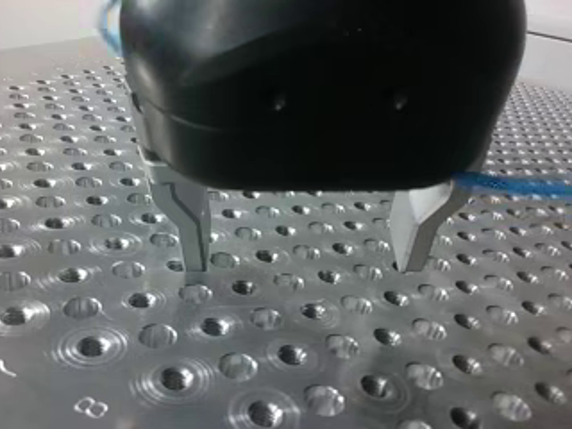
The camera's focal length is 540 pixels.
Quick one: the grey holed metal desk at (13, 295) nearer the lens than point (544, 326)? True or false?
True
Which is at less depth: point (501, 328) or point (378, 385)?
point (378, 385)
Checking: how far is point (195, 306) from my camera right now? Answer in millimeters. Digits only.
136
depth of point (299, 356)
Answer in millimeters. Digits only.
127
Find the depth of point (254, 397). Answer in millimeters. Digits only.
112
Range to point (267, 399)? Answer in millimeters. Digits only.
112
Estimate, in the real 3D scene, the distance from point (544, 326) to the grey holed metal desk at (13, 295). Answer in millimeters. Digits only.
144
